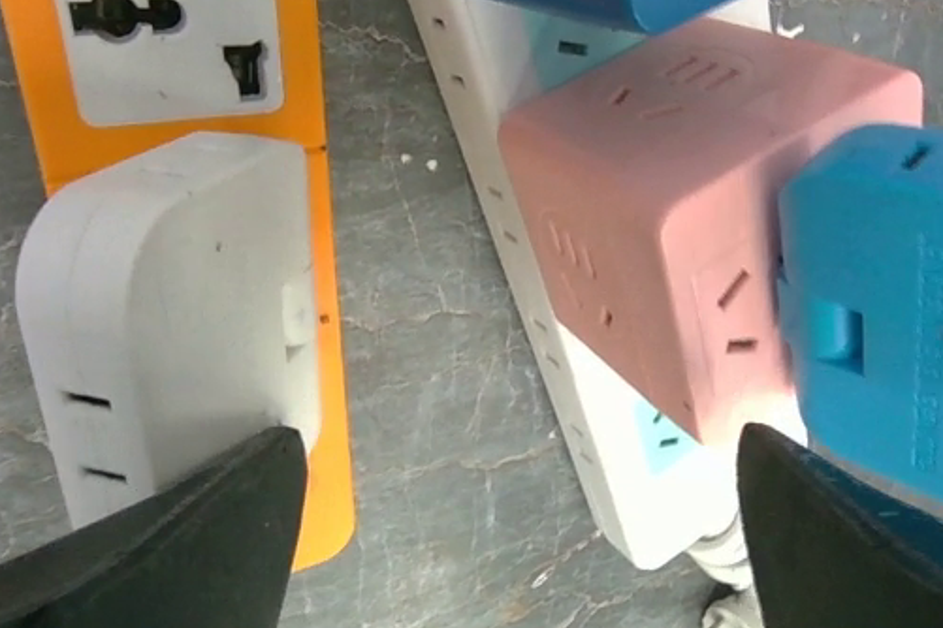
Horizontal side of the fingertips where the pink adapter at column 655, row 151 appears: right
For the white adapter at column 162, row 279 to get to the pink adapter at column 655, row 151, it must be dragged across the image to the right.
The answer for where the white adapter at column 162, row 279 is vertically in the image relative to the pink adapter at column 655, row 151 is down.
